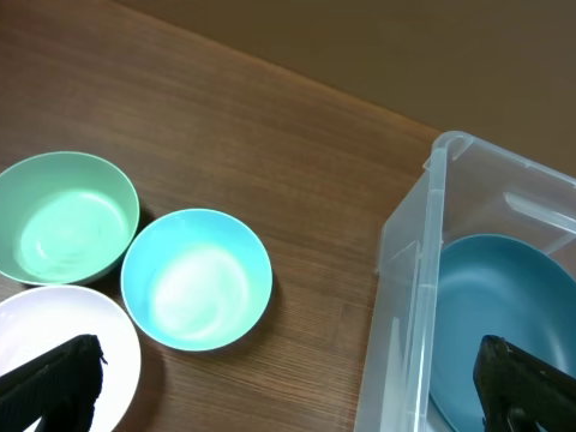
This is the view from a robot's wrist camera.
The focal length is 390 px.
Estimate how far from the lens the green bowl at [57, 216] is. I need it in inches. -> 14.1 in
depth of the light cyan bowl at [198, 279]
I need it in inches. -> 14.2 in
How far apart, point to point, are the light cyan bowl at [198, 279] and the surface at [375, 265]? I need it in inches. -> 7.2 in
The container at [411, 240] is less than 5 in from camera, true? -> no
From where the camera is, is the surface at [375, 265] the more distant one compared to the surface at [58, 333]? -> yes
